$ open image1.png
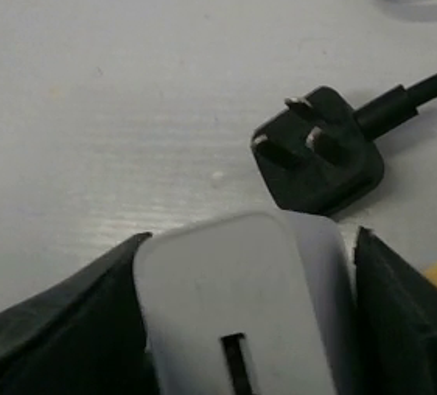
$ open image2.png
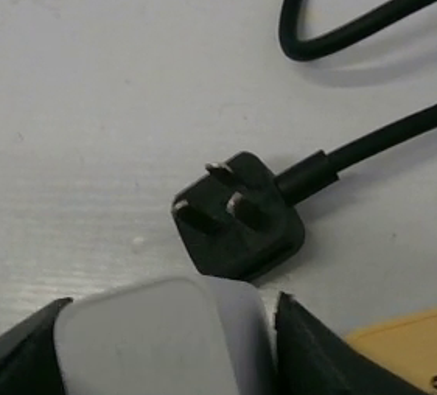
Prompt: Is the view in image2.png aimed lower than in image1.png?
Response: No

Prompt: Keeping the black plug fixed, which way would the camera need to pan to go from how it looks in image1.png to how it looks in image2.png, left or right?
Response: Right

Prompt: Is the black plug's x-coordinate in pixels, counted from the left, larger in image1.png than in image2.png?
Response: Yes

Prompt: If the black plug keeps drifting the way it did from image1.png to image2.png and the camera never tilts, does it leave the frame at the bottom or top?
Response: Bottom

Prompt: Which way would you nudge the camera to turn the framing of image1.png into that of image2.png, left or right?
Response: Right

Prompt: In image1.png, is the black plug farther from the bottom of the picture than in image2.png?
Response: Yes

